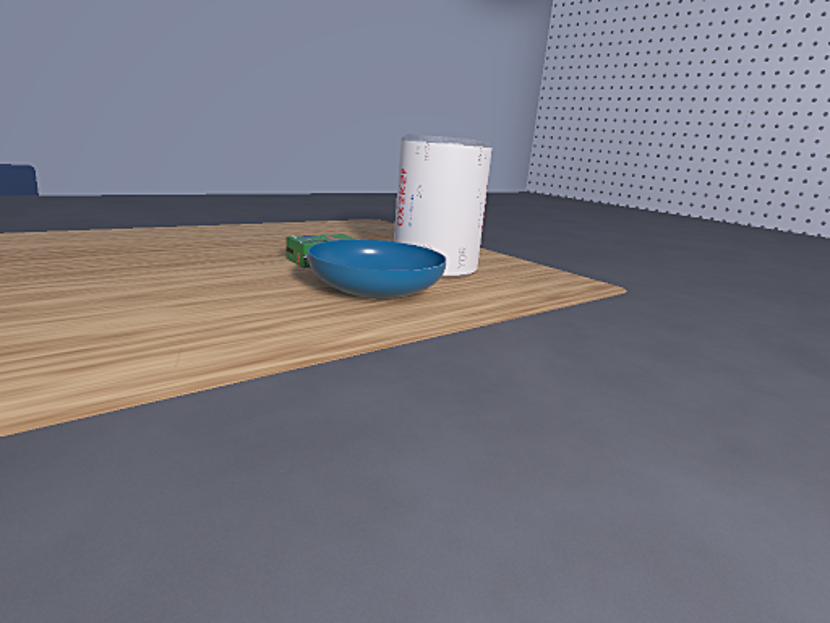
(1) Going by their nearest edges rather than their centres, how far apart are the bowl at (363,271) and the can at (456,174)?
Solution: 0.7 cm
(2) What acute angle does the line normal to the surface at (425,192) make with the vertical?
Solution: 90 degrees
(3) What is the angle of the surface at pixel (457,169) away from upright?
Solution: 0 degrees
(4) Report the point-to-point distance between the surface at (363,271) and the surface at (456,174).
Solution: 12.4 cm
